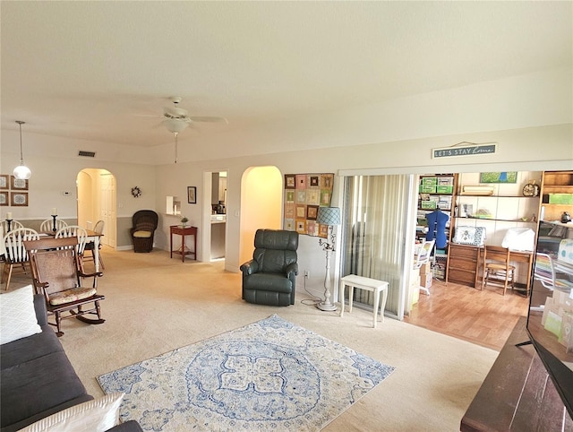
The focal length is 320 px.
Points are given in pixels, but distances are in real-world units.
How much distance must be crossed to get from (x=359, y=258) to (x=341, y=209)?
2.50 ft

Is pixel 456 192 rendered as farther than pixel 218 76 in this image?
Yes

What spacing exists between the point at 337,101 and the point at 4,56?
3.29 metres

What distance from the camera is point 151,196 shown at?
28.4ft

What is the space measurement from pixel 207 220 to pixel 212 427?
17.3 feet

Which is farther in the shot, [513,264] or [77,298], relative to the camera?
[513,264]

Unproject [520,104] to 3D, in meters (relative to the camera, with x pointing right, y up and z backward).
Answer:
(2.22, 1.06, -3.03)

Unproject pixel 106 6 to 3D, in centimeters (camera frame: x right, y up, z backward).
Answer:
(-113, 131, -200)

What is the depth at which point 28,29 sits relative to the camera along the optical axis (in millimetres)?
2291

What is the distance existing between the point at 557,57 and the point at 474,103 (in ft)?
2.48

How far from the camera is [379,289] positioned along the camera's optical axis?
388cm

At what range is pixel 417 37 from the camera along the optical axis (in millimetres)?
2307

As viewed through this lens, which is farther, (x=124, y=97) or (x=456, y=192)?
(x=456, y=192)

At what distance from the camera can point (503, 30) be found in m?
2.18

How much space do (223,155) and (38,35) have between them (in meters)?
4.01

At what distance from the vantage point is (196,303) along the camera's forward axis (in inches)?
179

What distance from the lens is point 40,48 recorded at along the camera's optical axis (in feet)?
8.54

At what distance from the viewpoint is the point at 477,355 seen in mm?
3273

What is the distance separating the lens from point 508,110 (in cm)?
311

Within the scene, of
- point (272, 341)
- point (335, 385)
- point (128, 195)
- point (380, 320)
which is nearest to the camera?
point (335, 385)

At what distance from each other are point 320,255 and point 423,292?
2.05 meters

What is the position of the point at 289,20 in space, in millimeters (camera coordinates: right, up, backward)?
(21, 1292, -2107)

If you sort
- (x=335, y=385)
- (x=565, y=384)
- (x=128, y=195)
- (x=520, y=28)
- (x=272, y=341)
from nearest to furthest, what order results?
(x=565, y=384), (x=520, y=28), (x=335, y=385), (x=272, y=341), (x=128, y=195)
